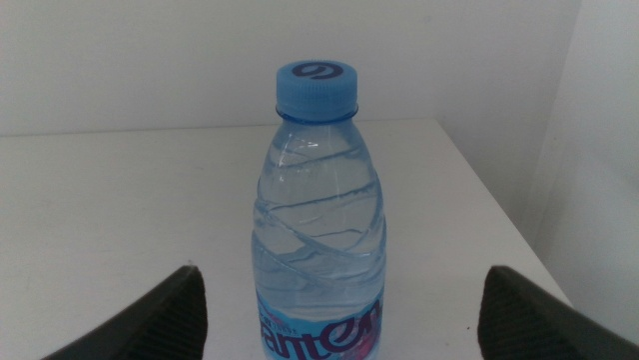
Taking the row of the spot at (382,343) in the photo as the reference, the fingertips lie above it.
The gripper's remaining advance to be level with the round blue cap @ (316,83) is 0.06 metres.
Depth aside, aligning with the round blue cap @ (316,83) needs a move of 0.01 metres to the left and 0.05 metres up.
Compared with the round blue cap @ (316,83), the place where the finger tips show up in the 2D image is lower.
